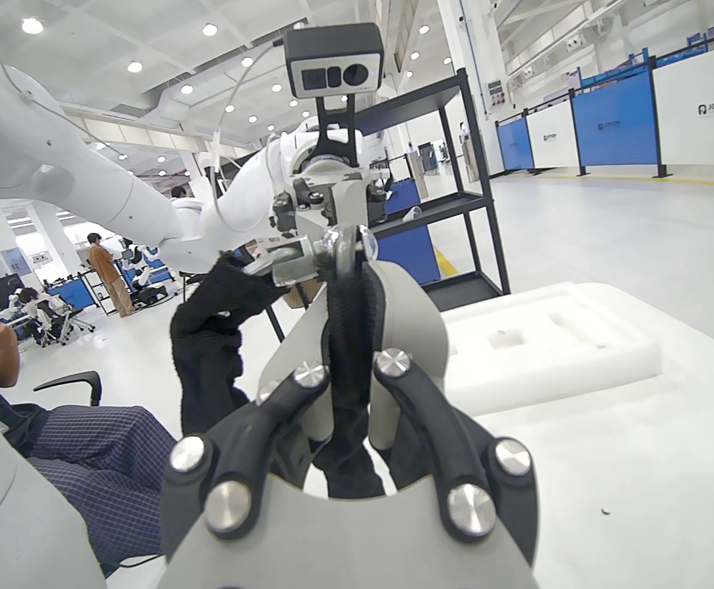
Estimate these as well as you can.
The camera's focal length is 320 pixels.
The point at [675, 156] vs the point at [478, 457]: is the first one farther from the camera? Answer in JSON. -> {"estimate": true}
In this image, which is closer: the point at [91, 202] or the point at [698, 294]? Answer in JSON. -> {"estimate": "point at [91, 202]"}
Let me know the depth of the point at [112, 479]. I need it in meters. Answer in JSON. -> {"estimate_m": 0.76}
